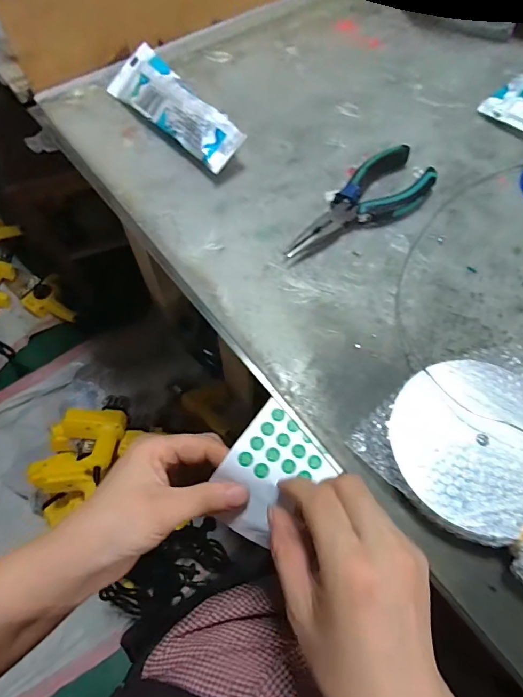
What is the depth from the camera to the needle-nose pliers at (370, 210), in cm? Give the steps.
Edges: (284, 252), (436, 170)
Physical size across the line of sight ~ 14.7 cm
Size in the image = sqrt((436 - 284)**2 + (252 - 170)**2) = 173 px
Focal length ~ 410 px
Distance from the camera = focal length * physical size / size in the image = 410 * 14.7 / 173 = 34.8 cm
